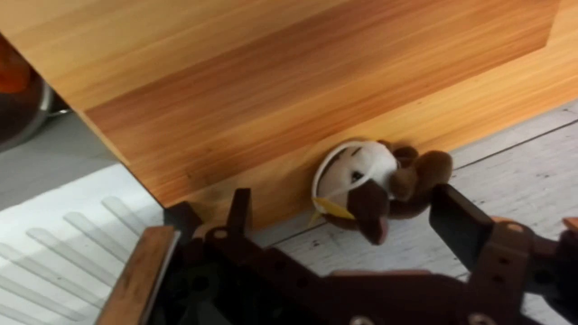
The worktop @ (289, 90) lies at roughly 14cm from the camera.
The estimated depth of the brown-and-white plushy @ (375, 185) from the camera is 15cm.
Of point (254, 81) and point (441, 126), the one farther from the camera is point (441, 126).
